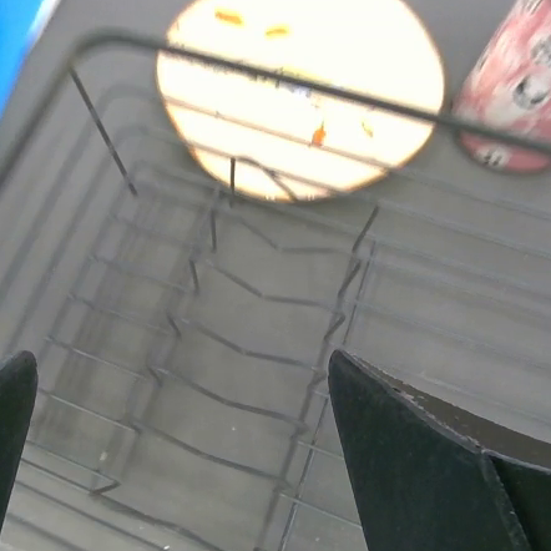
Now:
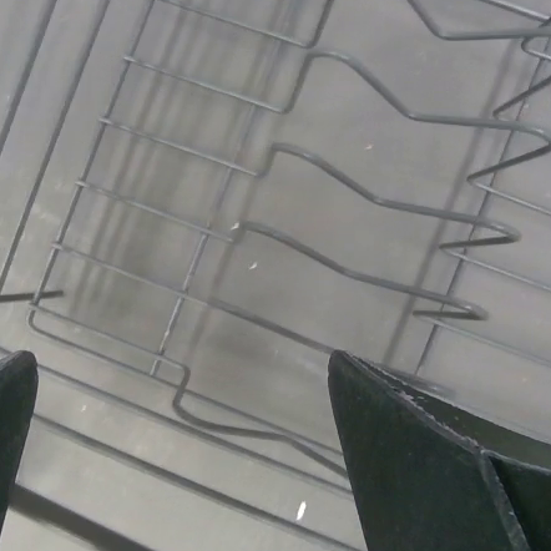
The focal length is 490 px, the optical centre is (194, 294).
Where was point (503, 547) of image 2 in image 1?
on the gripper
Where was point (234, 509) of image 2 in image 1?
out of view
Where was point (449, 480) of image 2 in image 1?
on the gripper
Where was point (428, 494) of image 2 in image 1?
on the gripper
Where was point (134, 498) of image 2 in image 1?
out of view
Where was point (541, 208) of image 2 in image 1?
hidden
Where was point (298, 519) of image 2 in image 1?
out of view
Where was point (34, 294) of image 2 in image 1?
out of view
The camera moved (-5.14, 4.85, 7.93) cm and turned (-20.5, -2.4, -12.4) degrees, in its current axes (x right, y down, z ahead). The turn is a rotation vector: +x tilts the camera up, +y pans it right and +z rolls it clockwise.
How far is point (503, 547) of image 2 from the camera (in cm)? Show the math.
Same point in image 1: it moves with the camera, so can't triangulate
Estimated depth ~ 6.8 cm
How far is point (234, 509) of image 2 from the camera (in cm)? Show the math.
Same point in image 1: out of view, so can't triangulate
Estimated depth ~ 24.2 cm
